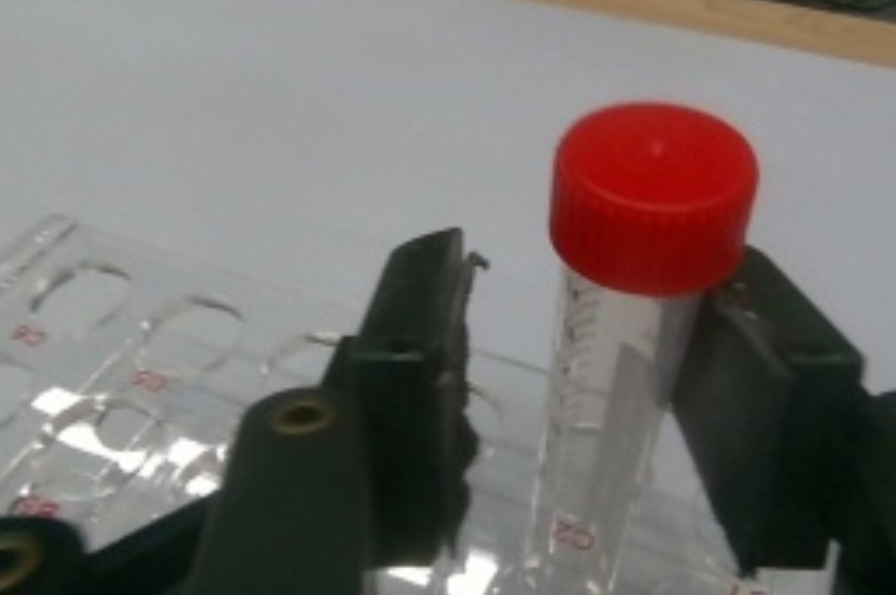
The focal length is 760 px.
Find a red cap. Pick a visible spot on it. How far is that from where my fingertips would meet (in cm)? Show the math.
Where the fingertips would meet: pixel (556, 298), depth ≈ 11.2 cm
Red cap: pixel (652, 162), depth ≈ 6.5 cm
Forward = object depth − fingertip depth = 6.5 − 11.2 = -4.7 cm
Right of the fingertips ≈ 0.4 cm
Down from the fingertips ≈ -1.4 cm
Straight-line distance = √(forward² + right² + down²) = √((-4.7)² + 0.4² + (-1.4)²) = 4.9 cm
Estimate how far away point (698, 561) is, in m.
0.173
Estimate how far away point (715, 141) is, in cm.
6.5
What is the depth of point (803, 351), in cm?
7.0
